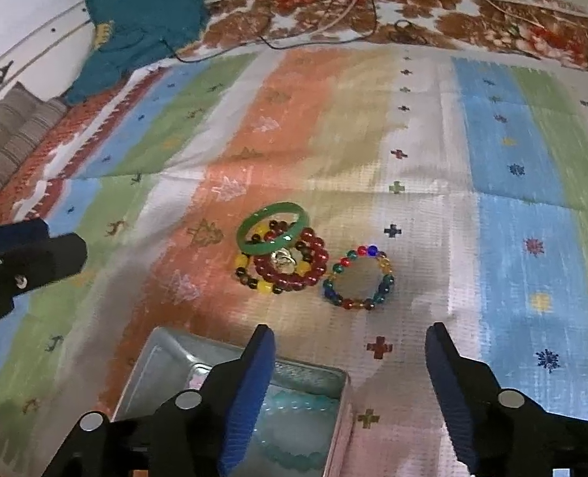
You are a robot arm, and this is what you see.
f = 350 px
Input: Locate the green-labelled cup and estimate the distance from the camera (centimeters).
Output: I don't see the green-labelled cup anywhere in the frame.
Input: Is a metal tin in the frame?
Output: yes
